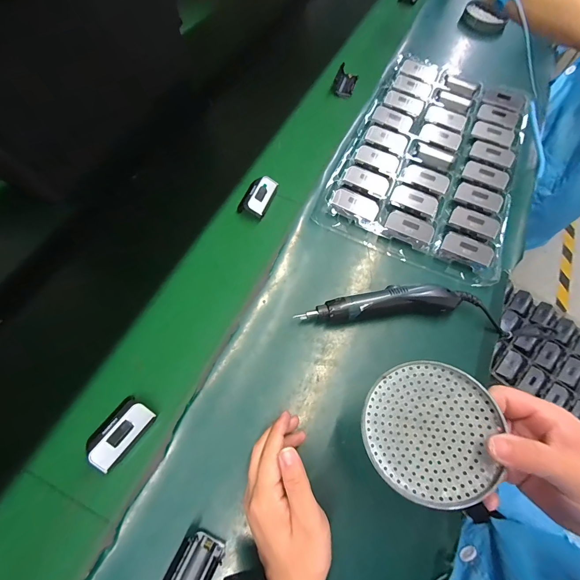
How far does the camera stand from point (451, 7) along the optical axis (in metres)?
0.836

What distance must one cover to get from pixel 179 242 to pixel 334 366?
0.405m

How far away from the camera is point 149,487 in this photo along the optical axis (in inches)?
13.80

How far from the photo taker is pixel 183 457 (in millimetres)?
366

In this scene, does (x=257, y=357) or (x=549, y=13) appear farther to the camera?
(x=549, y=13)

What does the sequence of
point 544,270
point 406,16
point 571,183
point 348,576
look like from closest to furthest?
point 348,576 → point 571,183 → point 406,16 → point 544,270

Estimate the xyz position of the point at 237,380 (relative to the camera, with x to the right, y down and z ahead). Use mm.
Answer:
(-67, 115, 404)

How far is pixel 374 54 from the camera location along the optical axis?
762 millimetres

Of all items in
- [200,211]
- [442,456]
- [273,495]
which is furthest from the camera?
[200,211]

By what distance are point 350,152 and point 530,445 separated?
1.653 feet

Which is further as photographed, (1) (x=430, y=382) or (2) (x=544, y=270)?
(2) (x=544, y=270)

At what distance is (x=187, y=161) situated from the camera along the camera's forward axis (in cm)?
64.2

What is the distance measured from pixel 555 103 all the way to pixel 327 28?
77.4 cm

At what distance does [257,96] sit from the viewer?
1.139 meters

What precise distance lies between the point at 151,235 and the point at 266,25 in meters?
0.853

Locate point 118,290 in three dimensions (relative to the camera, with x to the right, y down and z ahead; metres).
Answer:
(-0.315, 0.000, 0.583)

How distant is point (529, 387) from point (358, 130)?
712 mm

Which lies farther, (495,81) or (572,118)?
(495,81)

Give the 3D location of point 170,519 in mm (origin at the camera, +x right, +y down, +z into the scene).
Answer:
(-130, 251, 346)

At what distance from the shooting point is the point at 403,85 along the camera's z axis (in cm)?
67.3

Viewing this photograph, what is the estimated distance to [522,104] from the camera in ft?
2.176

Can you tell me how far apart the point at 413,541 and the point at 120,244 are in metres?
0.616

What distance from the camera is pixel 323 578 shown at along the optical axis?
278mm
